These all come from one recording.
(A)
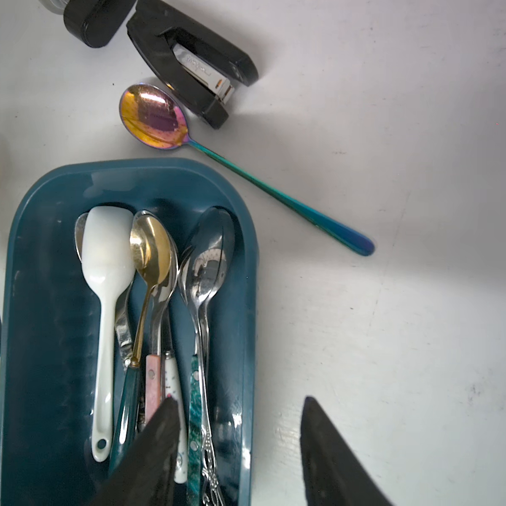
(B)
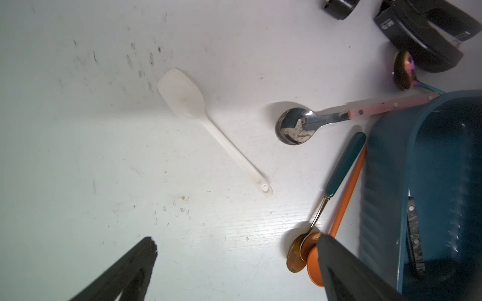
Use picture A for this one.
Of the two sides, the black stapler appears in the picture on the left.
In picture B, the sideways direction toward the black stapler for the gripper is right.
